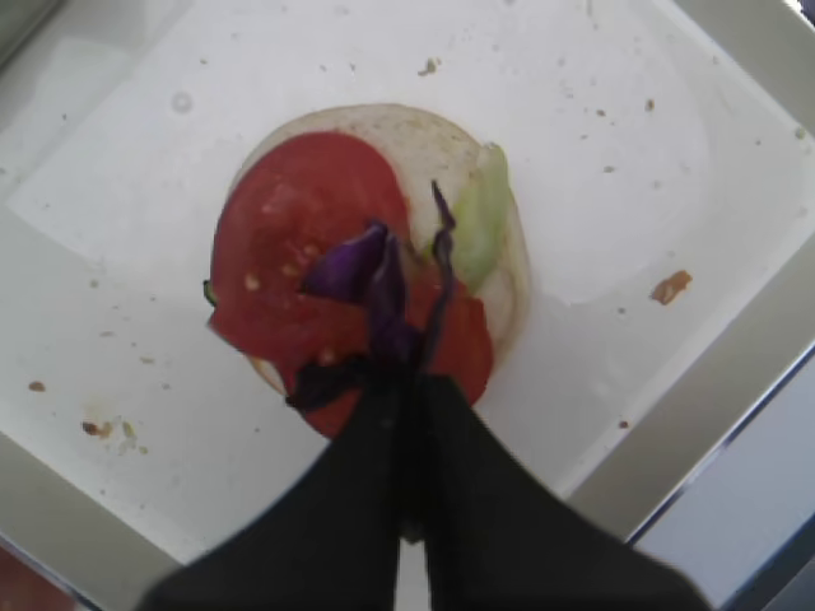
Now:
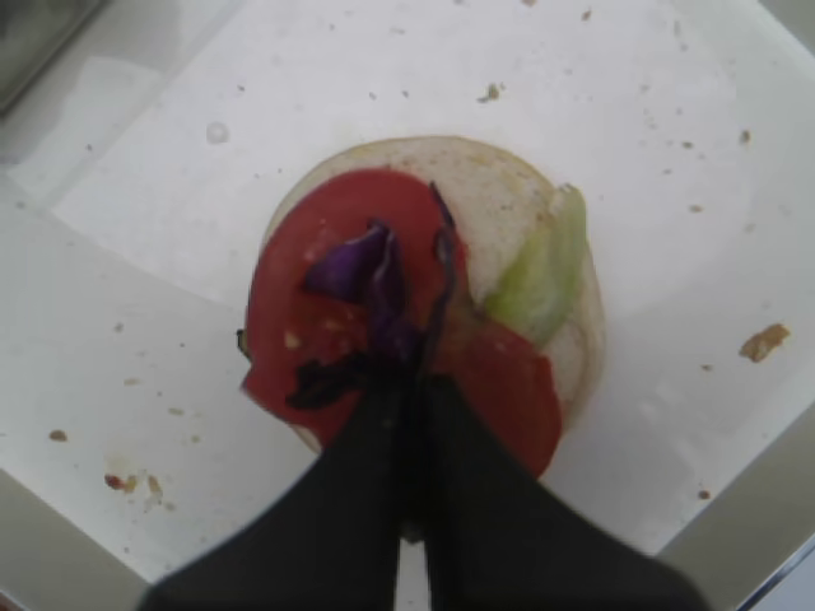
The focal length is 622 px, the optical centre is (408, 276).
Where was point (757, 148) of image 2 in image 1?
[660, 116]
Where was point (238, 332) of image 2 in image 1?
[205, 283]
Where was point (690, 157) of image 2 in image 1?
[603, 123]
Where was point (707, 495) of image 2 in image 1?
[626, 425]
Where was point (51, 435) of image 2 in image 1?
[30, 386]
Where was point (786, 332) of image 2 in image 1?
[689, 278]
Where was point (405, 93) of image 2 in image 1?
[352, 66]
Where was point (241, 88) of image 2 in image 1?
[204, 62]
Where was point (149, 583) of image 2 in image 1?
[124, 522]
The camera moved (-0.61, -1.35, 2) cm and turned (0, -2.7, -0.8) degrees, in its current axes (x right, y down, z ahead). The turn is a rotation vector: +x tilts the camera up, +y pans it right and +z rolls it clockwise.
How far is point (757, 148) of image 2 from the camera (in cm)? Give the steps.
Match in image 1: (660, 116)
Lens distortion: small
Without the rotation = (660, 116) rotated by (0, 2.7, 0.8) degrees = (697, 117)
Shift in x = 697 - 757 = -60 px
Pixels from centre = 697 - 408 = 289 px
Depth = (focal length × move right - pixels from centre × move ahead) / shift = (622 × (-0.61) - 289 × 2) / (-60) = (-379.42 - 578) / (-60) = -957.42 / (-60) = 16.0 cm
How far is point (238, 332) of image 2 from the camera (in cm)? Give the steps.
Match in image 1: (205, 283)
Lens distortion: small
Without the rotation = (205, 283) rotated by (0, 2.7, 0.8) degrees = (237, 280)
Shift in y = 280 - 332 = -52 px
Pixels from centre = 280 - 276 = 4 px
Depth = (focal length × move down - pixels from centre × move ahead) / shift = (622 × (-1.35) - 4 × 2) / (-52) = (-839.7 - 8) / (-52) = -847.7 / (-52) = 16.3 cm
